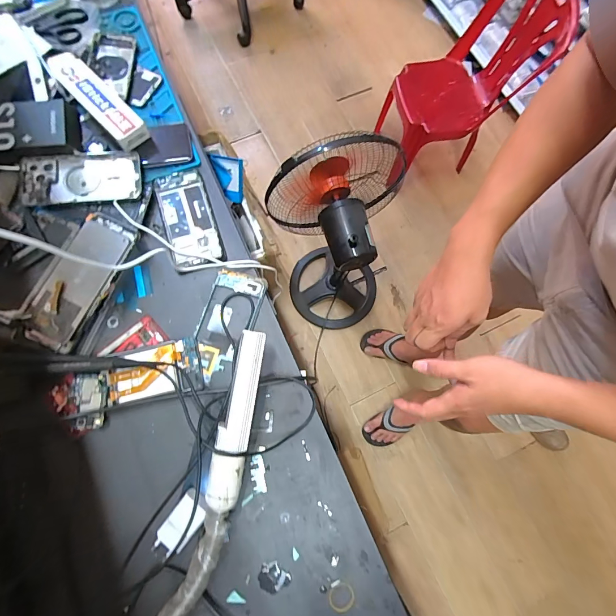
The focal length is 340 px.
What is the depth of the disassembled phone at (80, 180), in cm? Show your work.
Edge pixels: (19, 183), (142, 175)
Real size across the line of sight ≈ 17.7 cm
Size in the image = sqrt((142 - 19)^2 + (183 - 175)^2) = 123 px
Distance = focal length * real size / size in the image = 340 * 17.7 / 123 = 48.9 cm
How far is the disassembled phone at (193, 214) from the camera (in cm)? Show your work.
Edge pixels: (175, 173), (201, 264)
Real size across the line of sight ≈ 13.9 cm
Size in the image = sqrt((201 - 175)^2 + (264 - 173)^2) = 95 px
Distance = focal length * real size / size in the image = 340 * 13.9 / 95 = 49.7 cm
